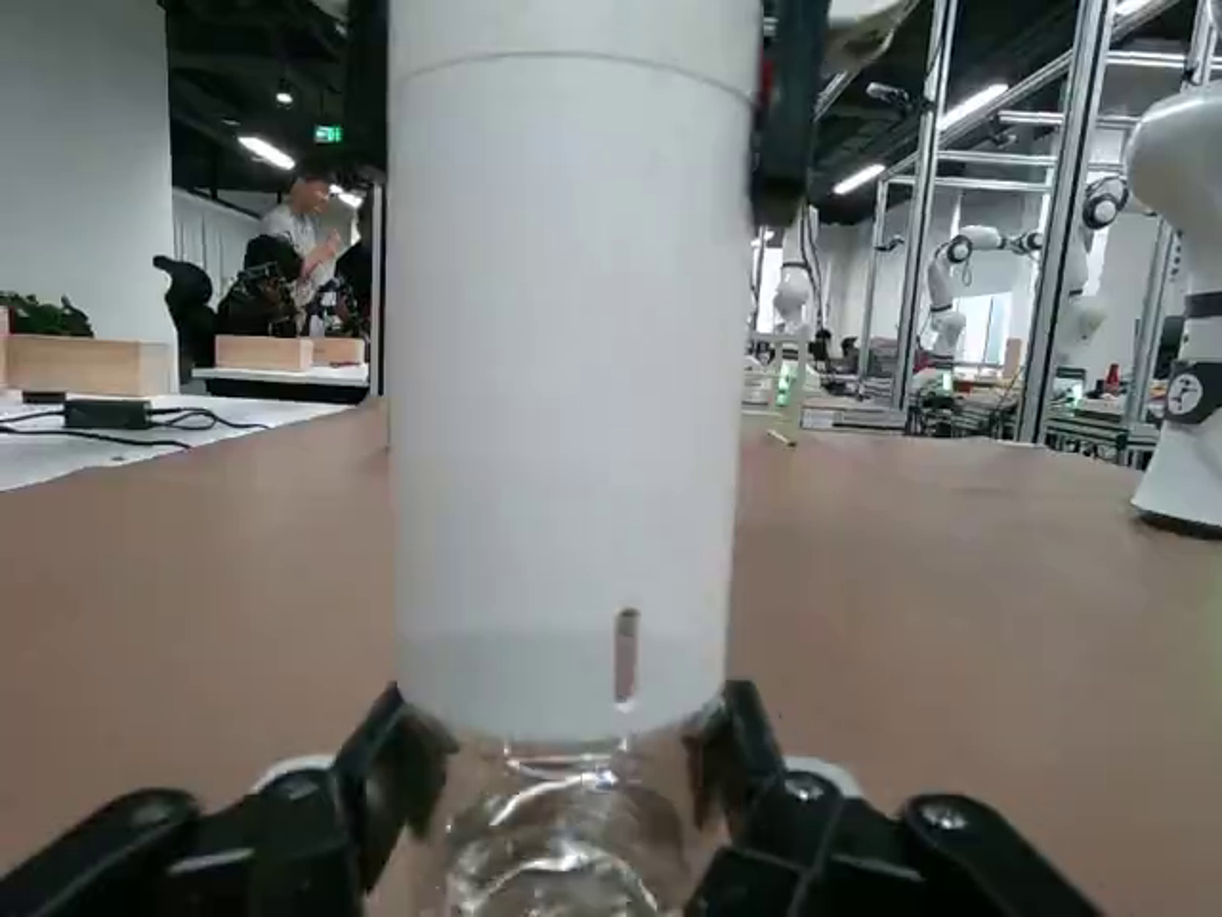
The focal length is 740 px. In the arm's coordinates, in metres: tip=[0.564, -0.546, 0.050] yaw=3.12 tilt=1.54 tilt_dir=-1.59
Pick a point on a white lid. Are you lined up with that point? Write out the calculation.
White lid: at (568, 384)
Spot straight below the gripper: below the picture
Offset right in the picture ≈ -0.001 m
Offset up in the picture ≈ -0.040 m, ignoring height (the point only appears above the landing spot because of the viewpoint)
Picture right, in the arm's axes = (cos(yaw), sin(yaw)) = (cos(3.12), sin(3.12)) = (-1.000, 0.022)
Picture up, in the arm's axes = (-sin(yaw), cos(yaw)) = (-0.022, -1.000)
Move = offset right × picture right + offset up × picture up = -0.001 × (-1.000, 0.022) + (-0.040) × (-0.022, -1.000) = (0.002, 0.040) m
Target = tip + move = (0.564, -0.546) + (0.002, 0.040) = (0.566, -0.506) m
Length of the move = √(0.002² + 0.040²) = 0.040 m
Lined up (within 0.02 m)? 0.040 ≥ 0.02, so no
